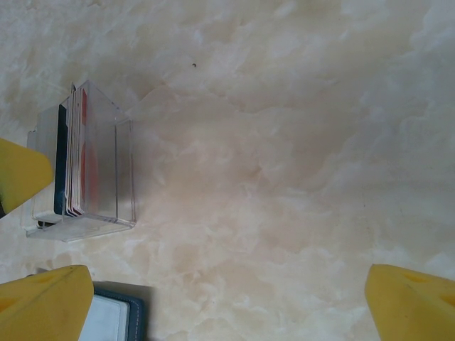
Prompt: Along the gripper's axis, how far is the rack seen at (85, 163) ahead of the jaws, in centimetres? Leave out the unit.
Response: 10.5

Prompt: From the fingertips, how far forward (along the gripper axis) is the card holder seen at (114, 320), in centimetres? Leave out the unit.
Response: 7.6

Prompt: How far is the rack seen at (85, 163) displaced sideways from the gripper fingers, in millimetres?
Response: left: 97

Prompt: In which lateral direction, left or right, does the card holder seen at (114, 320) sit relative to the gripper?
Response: left

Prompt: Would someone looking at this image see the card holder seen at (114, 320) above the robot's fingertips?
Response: no

